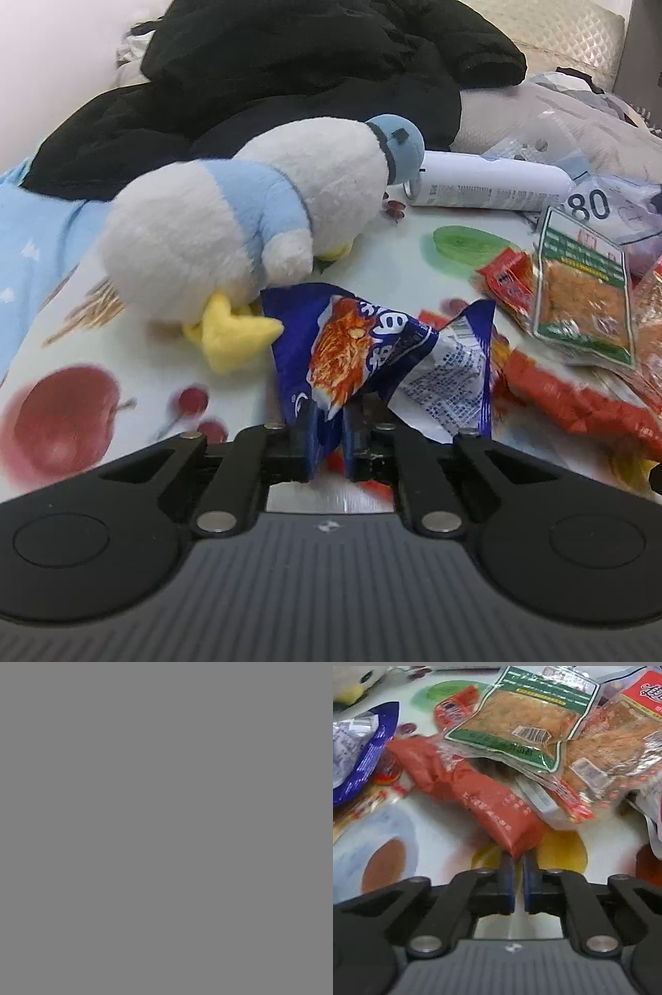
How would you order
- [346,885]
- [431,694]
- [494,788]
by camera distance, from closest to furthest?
[494,788] → [346,885] → [431,694]

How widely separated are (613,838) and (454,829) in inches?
4.40

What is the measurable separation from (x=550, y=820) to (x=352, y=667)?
10.41 inches

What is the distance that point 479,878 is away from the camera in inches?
3.89

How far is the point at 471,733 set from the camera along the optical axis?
0.24m

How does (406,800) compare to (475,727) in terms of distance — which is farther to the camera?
(475,727)

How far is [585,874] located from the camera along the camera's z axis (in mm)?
186

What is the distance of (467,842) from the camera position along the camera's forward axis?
20.0cm

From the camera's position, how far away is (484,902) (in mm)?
94

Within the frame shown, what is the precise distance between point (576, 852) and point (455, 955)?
5.96 inches

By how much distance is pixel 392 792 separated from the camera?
22.6cm

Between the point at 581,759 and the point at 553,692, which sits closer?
the point at 581,759

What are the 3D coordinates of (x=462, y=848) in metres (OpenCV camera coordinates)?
(-0.023, 0.012, 0.198)

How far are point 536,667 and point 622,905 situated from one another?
10.61 inches

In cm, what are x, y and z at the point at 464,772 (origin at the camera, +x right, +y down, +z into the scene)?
(-2.0, -3.4, 17.2)

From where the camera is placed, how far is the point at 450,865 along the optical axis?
18.9 centimetres

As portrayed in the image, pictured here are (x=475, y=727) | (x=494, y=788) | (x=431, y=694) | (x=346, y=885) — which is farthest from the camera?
(x=431, y=694)

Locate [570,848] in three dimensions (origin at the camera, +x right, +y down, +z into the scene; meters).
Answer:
(0.048, 0.013, 0.198)

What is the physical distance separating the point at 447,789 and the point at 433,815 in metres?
0.04

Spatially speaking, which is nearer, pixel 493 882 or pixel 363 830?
pixel 493 882

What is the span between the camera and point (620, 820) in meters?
0.21

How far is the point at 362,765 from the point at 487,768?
3.89 inches

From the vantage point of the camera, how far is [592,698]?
10.06 inches
